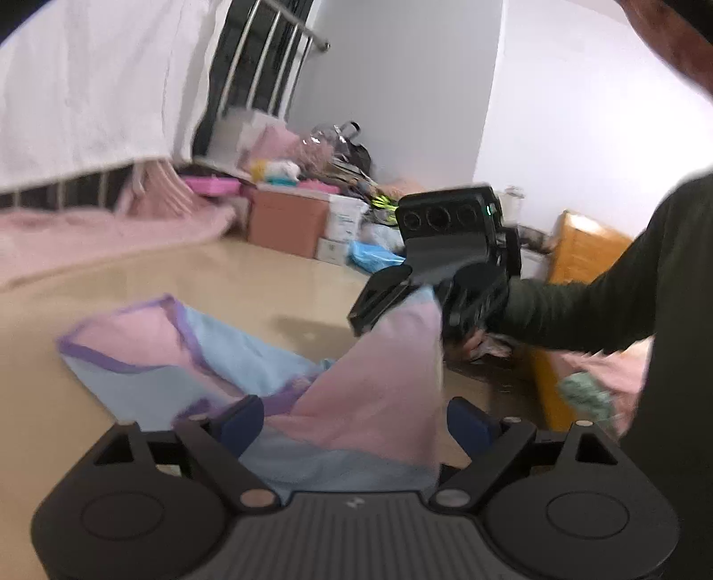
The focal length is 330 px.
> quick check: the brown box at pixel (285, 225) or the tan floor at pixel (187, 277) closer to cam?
the tan floor
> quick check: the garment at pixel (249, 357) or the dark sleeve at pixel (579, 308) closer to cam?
the garment
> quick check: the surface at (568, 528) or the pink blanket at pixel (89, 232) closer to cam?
the surface at (568, 528)
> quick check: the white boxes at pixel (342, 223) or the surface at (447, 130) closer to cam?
the white boxes at pixel (342, 223)
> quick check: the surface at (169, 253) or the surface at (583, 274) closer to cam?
the surface at (169, 253)
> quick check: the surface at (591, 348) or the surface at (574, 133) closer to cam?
the surface at (591, 348)
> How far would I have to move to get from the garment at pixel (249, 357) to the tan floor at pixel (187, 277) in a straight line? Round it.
about 26 cm
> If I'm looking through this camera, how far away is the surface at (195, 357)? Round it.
about 25 cm
